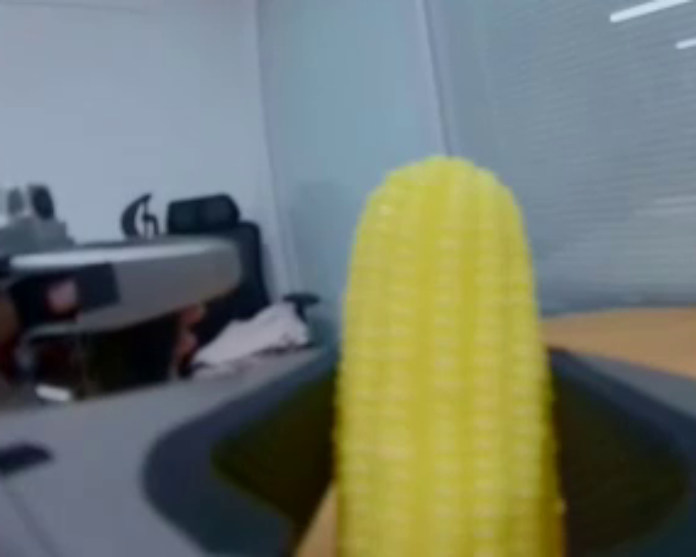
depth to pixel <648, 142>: 0.541m.
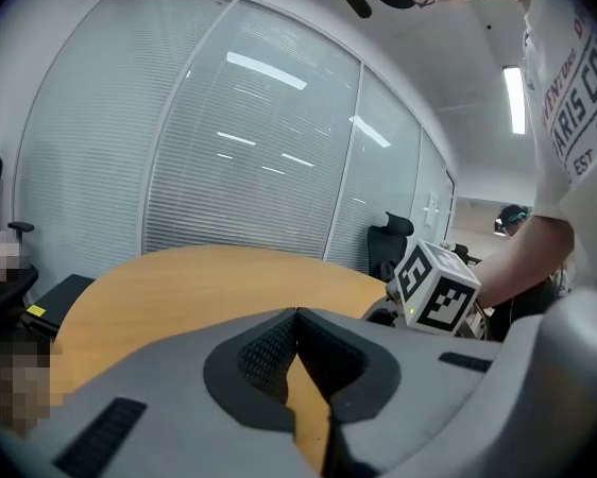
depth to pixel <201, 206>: 0.701m.
